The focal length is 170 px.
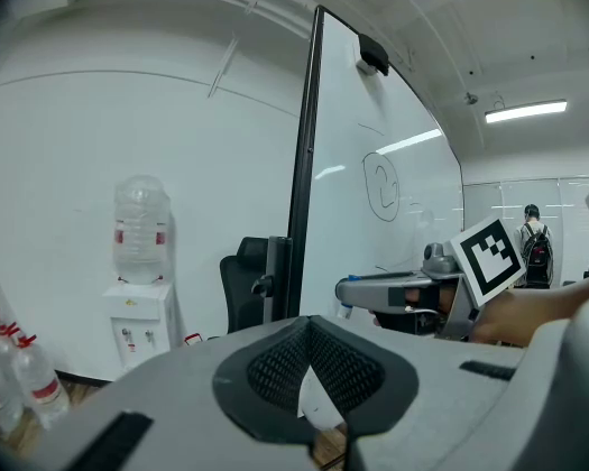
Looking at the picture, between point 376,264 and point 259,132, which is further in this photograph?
point 259,132

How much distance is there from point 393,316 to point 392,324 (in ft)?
0.04

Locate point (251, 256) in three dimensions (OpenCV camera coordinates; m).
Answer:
(-0.240, 0.117, 0.939)

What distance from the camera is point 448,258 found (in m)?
0.13

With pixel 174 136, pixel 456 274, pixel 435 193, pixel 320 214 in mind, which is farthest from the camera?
pixel 174 136

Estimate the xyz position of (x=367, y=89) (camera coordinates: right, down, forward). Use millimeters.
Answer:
(148, -306, 267)

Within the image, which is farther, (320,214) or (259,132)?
(259,132)

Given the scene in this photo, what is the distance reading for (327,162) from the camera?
8.61 inches

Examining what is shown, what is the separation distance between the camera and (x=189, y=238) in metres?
0.91

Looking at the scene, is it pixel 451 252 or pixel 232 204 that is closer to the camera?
pixel 451 252

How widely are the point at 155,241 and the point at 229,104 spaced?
1.00 meters

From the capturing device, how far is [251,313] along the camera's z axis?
885 mm

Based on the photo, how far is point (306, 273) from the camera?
0.686ft

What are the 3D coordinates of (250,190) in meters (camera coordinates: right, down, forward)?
(-0.290, -0.299, 1.084)

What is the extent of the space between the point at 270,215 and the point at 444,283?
43.05 inches

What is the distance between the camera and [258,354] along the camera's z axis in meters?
0.07

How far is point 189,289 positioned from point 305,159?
1043 mm

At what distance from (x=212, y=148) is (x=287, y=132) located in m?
0.58

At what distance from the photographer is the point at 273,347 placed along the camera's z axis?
73mm

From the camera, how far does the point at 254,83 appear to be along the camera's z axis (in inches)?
40.94

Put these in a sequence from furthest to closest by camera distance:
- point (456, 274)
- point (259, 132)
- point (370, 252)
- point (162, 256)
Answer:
point (259, 132), point (162, 256), point (370, 252), point (456, 274)

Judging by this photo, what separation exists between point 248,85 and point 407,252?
149.8 centimetres

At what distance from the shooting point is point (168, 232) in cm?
85.3
